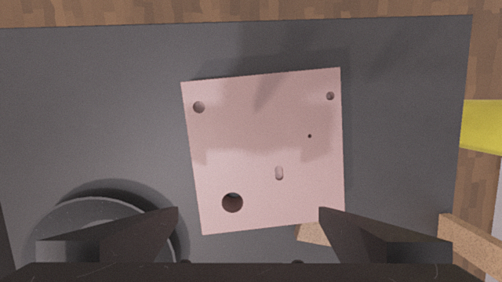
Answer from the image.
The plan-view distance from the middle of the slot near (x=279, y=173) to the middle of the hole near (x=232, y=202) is 6.2 cm.
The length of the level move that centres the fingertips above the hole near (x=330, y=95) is 12.1 cm.
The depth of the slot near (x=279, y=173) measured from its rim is 0.6 cm.
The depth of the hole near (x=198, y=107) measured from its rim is 1.0 cm.
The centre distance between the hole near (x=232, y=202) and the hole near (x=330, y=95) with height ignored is 15.7 cm.
